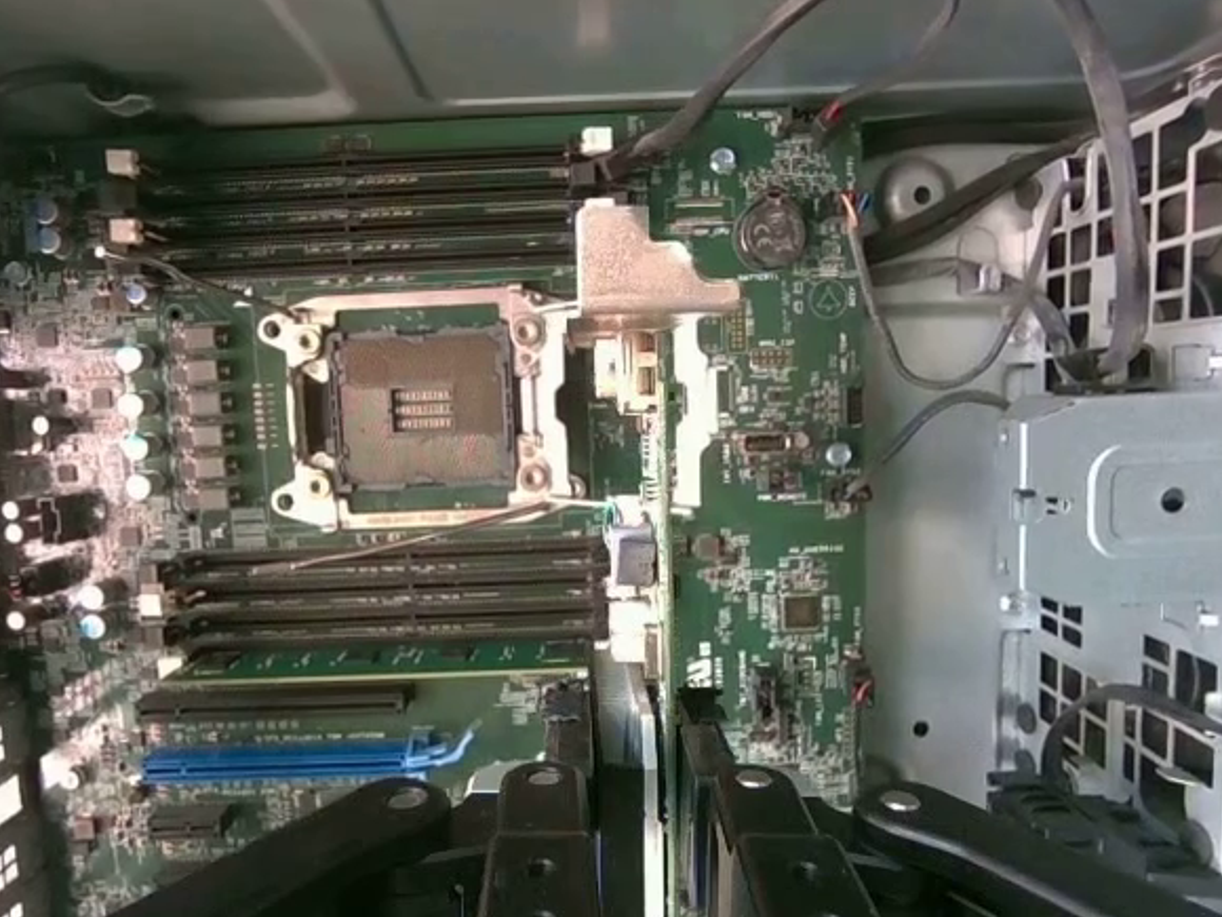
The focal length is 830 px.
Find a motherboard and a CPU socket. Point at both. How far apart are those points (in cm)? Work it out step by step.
Motherboard: pixel (321, 437), depth ≈ 26.9 cm
CPU socket: pixel (420, 426), depth ≈ 26.9 cm
Offset across the image ≈ 3.2 cm
Depth offset = 26.9 − 26.9 = 0.0 cm
Total distance = √(offset across the image² + depth offset²) = √(3.2² + 0.0²) = 3.2 cm
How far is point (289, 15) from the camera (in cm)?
19.6
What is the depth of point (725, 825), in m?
0.10
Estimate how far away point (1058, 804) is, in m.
0.22
